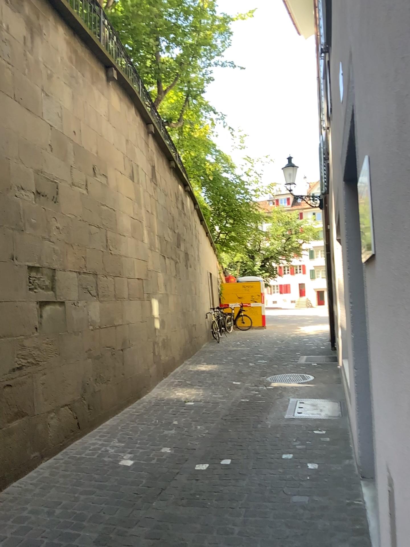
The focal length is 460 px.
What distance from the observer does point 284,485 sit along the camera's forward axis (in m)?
3.16

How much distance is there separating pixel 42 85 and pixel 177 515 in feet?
13.2

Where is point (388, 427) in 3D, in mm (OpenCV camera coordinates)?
(414, 352, 1033)

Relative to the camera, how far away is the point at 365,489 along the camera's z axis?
294 cm

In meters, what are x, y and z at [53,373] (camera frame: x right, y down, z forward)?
(-1.37, 0.92, 4.11)

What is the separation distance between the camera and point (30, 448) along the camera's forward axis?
3.64 m

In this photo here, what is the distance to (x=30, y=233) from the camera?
393 cm

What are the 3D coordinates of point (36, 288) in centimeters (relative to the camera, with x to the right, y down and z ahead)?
(-147, 14, 396)

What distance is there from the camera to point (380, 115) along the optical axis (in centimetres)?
103

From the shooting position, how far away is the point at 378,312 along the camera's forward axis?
1150 millimetres

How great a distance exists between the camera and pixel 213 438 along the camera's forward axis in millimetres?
4270

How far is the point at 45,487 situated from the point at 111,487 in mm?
487

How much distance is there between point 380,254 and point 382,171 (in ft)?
0.63

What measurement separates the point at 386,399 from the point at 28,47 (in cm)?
453

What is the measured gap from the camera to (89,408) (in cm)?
471

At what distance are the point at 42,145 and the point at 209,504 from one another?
3.40 m

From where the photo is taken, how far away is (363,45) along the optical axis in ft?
4.32

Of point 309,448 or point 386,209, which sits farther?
point 309,448

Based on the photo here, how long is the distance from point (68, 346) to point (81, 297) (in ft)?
1.84
